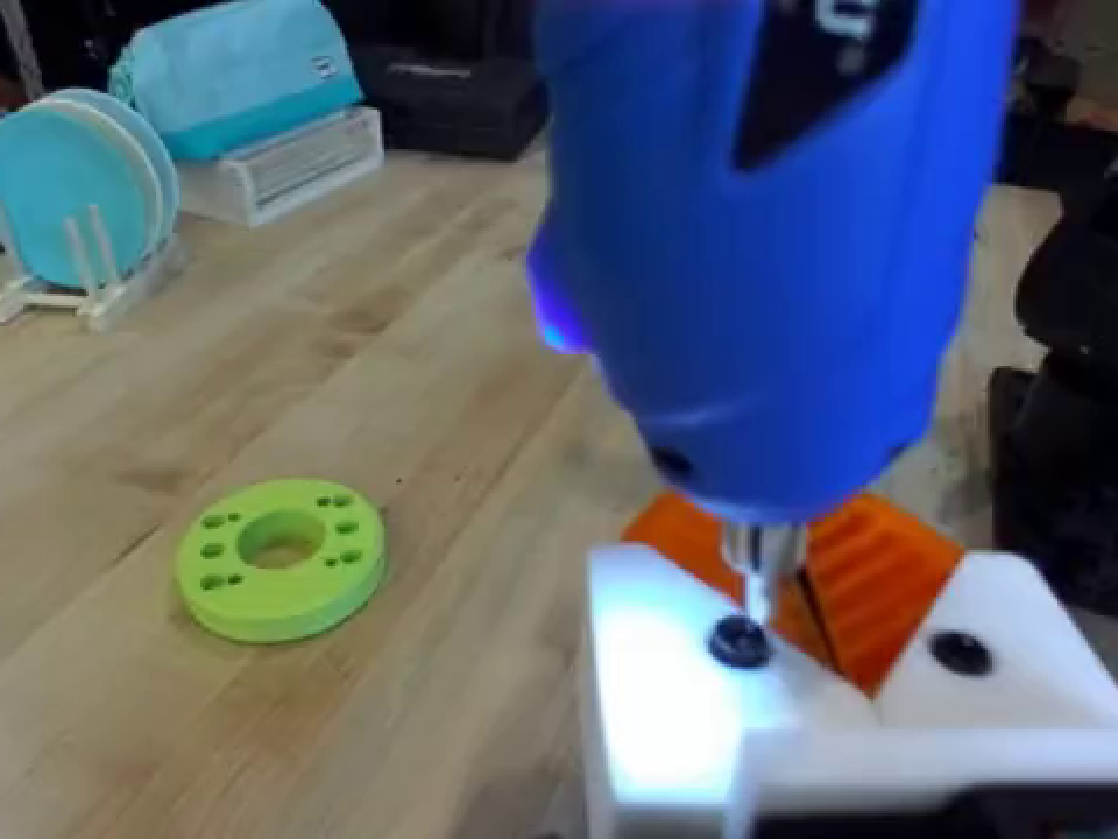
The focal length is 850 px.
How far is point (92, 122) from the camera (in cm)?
54.8
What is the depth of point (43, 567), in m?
0.39
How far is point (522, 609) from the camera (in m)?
0.38
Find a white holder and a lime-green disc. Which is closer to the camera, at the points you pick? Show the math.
White holder: at (17, 292), depth: about 57.3 cm
Lime-green disc: at (280, 558), depth: about 39.5 cm
Depths: 39.5 < 57.3
Answer: lime-green disc
